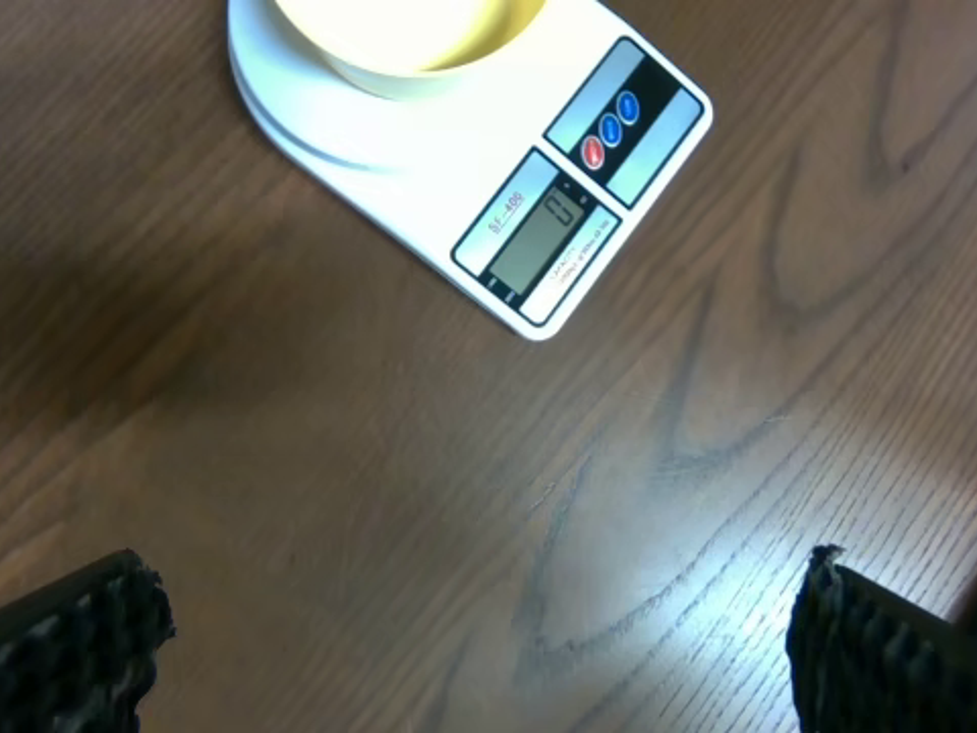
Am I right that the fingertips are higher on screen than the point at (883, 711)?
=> Yes.
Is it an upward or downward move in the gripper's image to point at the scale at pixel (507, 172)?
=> Aiming the end effector at the scale at pixel (507, 172) requires, in the camera image, a move up.
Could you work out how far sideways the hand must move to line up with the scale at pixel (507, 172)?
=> The left/right displacement of the scale at pixel (507, 172) relative to the tool tip is 1.1 centimetres to the right.
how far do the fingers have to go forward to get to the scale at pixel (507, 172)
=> In the gripper's forward direction, the gap from the tips to the scale at pixel (507, 172) measures 24.5 centimetres.
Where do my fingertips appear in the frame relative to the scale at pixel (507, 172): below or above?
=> In the frame, the fingertips are below the scale at pixel (507, 172).
